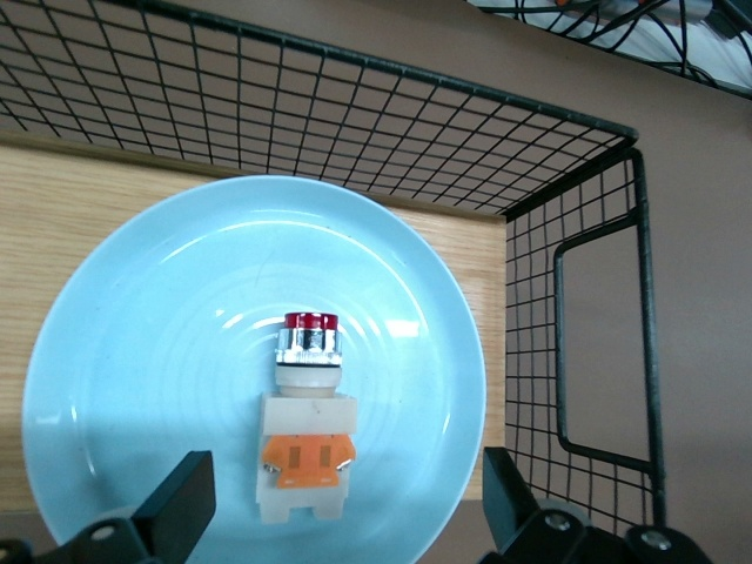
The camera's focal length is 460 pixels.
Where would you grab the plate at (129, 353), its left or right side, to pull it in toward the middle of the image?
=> Right
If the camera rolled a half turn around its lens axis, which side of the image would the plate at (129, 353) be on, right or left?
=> Right
